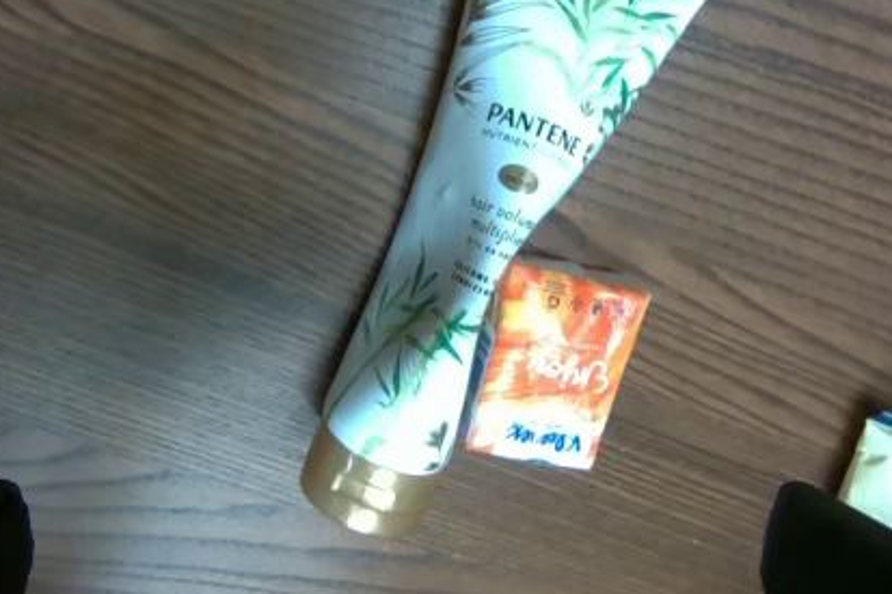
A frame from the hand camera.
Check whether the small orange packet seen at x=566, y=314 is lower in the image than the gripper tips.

Nope.

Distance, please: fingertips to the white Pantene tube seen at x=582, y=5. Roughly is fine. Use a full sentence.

The gap between the jaw tips and the white Pantene tube seen at x=582, y=5 is about 0.18 metres.

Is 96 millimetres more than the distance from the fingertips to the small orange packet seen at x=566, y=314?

nope

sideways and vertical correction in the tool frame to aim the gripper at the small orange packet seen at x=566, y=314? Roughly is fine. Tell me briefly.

Shift 0.06 metres to the right and 0.05 metres down.

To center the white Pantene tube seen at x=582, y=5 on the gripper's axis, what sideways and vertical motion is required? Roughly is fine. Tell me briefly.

Shift 0.06 metres to the right and 0.05 metres up.

